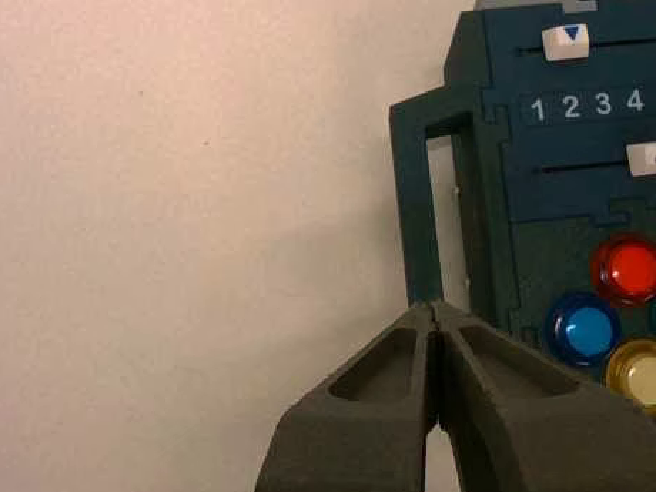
Locate the top slider with one point.
(x=566, y=42)
